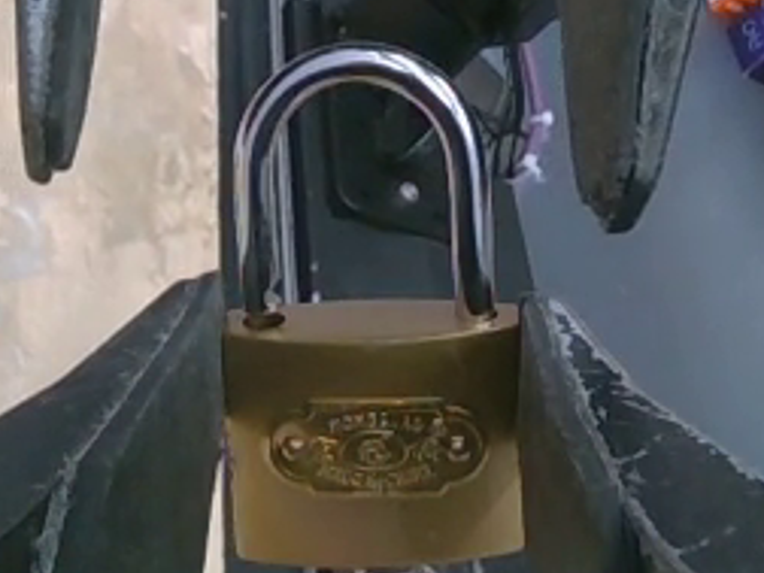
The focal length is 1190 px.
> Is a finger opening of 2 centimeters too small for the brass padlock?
Yes
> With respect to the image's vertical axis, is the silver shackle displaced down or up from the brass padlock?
up
